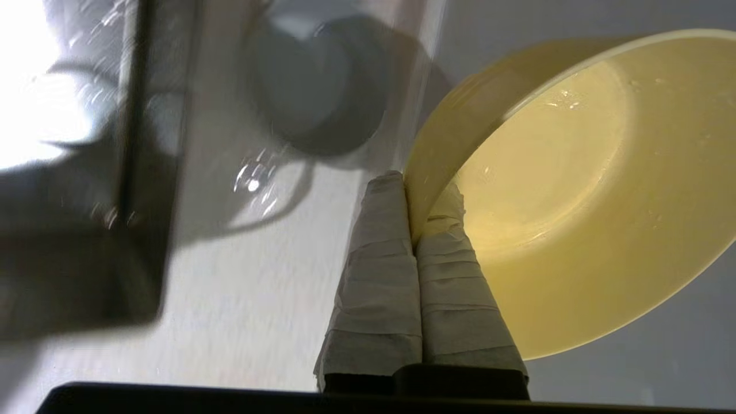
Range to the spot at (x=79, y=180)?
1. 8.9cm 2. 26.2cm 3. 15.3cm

2.

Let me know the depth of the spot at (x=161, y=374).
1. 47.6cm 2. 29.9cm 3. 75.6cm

2.

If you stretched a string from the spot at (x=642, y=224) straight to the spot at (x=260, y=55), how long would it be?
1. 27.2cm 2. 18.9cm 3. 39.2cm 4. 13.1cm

1.

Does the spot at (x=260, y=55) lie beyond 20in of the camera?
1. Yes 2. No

2.

